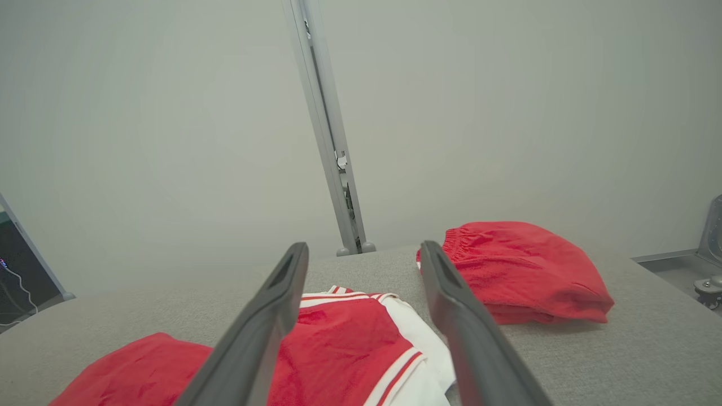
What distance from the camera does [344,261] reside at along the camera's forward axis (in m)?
0.468

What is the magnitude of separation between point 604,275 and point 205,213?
0.851 meters

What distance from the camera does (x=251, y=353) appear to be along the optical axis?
0.214 ft

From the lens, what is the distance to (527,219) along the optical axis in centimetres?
73.8

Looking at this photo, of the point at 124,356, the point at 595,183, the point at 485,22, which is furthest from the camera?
the point at 595,183

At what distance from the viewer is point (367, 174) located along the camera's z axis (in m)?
0.727

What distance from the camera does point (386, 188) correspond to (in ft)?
2.416

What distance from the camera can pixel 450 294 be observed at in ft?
0.262

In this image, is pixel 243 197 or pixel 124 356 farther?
pixel 243 197

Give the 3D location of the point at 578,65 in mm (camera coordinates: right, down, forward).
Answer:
(483, -306, 601)

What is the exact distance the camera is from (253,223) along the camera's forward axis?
0.776 meters

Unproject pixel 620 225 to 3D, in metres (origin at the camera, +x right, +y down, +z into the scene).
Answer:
(0.692, 0.059, 0.723)

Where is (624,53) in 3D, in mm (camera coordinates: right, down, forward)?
(582, -330, 585)

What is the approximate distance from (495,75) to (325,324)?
2.102 ft

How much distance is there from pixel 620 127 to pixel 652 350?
640 millimetres

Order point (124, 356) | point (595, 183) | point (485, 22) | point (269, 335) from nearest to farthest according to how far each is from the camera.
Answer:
1. point (269, 335)
2. point (124, 356)
3. point (485, 22)
4. point (595, 183)

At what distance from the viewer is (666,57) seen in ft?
1.899

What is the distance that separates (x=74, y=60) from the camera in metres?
0.637

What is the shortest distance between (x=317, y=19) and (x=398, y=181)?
1.367 ft

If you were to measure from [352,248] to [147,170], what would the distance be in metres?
0.594

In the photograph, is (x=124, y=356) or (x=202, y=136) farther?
(x=202, y=136)

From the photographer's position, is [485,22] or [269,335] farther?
[485,22]

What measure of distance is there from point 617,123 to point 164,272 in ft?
4.238
